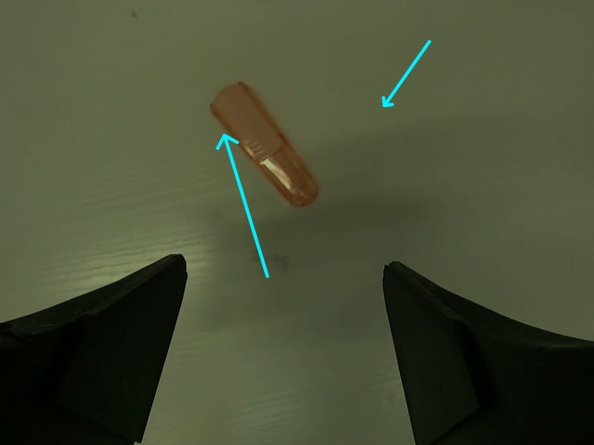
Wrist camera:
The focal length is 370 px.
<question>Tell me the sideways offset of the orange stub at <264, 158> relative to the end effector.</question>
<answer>Left: 14 mm</answer>
